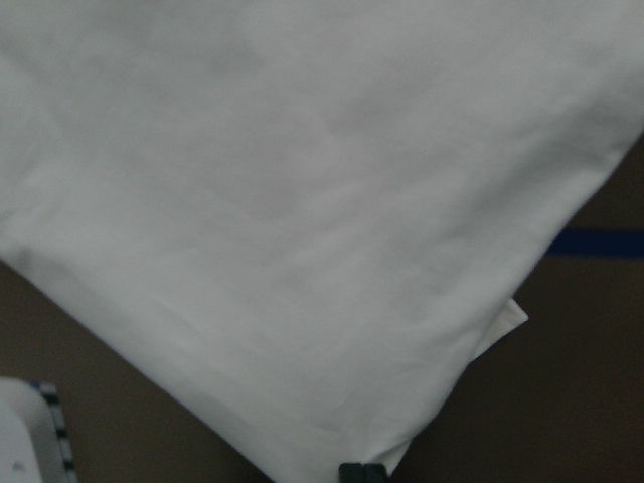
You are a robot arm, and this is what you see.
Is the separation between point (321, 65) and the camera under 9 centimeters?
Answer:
No
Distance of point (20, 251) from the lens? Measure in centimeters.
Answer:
From the lens, point (20, 251) is about 19.5 centimeters away.
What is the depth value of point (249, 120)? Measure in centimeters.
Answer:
The range from the camera to point (249, 120) is 17.8 centimeters.
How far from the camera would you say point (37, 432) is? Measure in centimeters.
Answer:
Looking through the camera, point (37, 432) is about 24.9 centimeters away.
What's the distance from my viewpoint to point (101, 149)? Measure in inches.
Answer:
The range from the camera to point (101, 149) is 7.5 inches.
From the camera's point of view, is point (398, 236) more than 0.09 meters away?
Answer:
Yes
